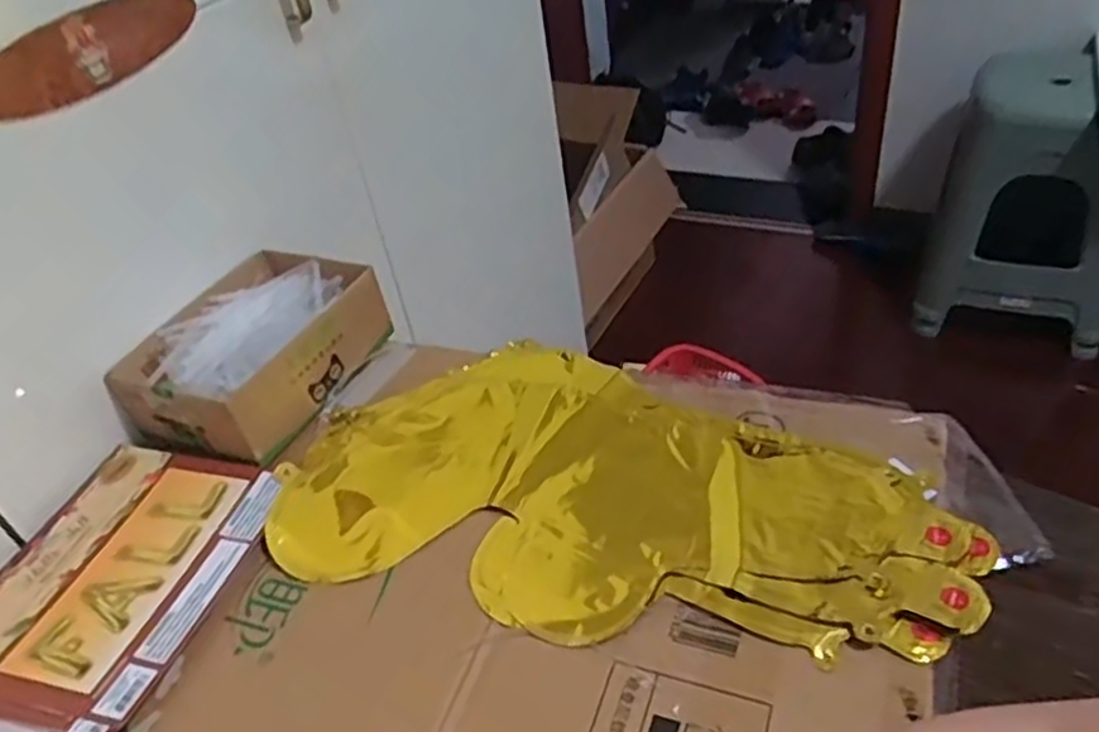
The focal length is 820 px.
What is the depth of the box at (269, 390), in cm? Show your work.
Edge pixels: (154, 440), (360, 263)
True span ≈ 22.2 cm
Span in the image = √((360 - 154)² + (440 - 263)²) = 272 px
Depth = focal length × true span / span in the image = 820 × 22.2 / 272 = 66.9 cm
